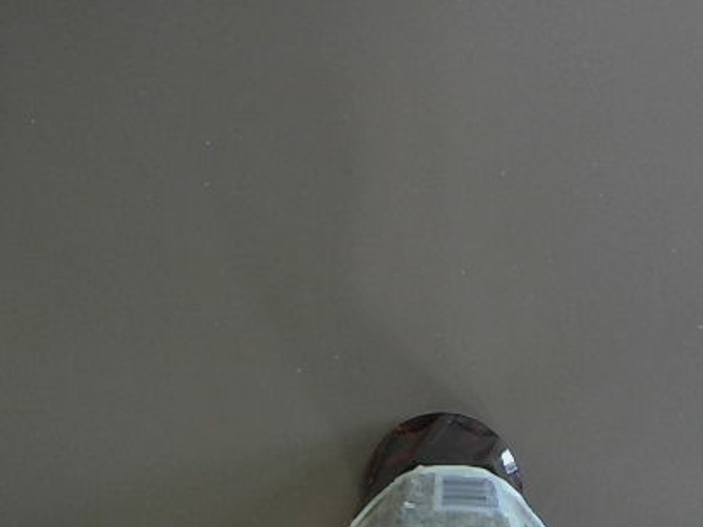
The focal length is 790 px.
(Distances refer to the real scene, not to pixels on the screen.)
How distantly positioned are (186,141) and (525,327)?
0.166 meters

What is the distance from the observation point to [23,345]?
1.159 feet

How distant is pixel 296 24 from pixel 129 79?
7.6 centimetres

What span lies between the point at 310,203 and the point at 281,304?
0.045 m

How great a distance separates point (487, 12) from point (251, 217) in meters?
0.135

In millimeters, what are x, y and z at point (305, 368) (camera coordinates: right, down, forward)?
(-20, 45, 342)

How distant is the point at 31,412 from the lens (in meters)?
0.352

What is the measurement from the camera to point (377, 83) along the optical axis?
34.2 cm

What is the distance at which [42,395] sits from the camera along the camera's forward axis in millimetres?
352

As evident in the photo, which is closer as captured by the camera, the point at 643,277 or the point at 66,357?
the point at 643,277

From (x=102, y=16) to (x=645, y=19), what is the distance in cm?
23.6

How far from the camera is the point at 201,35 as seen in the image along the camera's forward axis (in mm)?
349

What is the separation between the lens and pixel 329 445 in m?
0.340

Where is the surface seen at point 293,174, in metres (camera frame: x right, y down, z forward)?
(-0.025, -0.039, 0.344)

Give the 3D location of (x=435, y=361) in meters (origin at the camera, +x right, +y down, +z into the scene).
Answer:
(0.036, 0.042, 0.337)

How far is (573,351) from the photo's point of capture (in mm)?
332

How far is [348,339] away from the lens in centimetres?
34.1

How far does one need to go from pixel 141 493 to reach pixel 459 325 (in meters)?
0.153

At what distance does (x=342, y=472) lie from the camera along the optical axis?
33.9 cm
